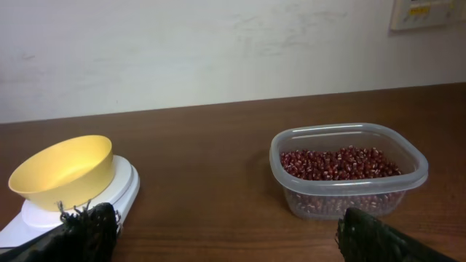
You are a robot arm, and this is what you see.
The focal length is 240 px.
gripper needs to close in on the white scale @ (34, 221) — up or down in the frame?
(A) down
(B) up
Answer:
A
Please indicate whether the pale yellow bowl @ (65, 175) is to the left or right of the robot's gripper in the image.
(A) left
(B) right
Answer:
A
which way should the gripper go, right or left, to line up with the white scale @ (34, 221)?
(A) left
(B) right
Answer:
A
